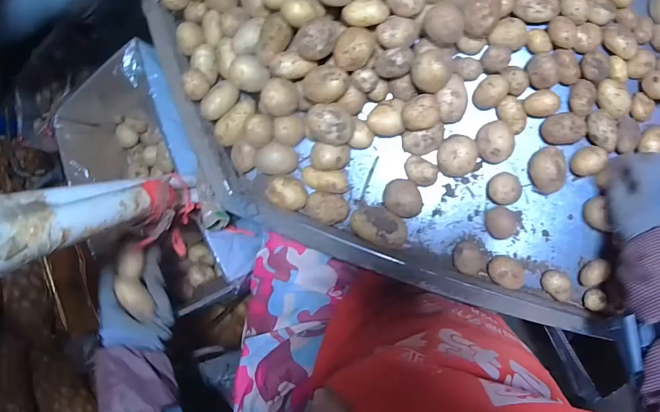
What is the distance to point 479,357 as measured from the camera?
14.23 inches

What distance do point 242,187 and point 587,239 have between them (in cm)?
48.7

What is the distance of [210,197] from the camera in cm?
52.8

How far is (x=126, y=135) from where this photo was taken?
0.780 m

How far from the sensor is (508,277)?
1.602 ft

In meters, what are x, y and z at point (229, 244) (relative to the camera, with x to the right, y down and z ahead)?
(-0.150, 0.057, 0.596)

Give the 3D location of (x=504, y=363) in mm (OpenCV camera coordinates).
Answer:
(166, 166, 374)

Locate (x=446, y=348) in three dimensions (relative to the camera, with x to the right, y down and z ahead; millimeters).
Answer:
(103, 139, 370)

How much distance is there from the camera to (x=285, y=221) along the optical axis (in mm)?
519

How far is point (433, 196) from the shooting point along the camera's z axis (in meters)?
0.524

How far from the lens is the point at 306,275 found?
0.532 metres

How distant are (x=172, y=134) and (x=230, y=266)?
0.201m

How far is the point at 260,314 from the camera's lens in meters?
0.572

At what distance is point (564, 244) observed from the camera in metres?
0.504

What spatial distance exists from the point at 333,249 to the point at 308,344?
0.123 meters
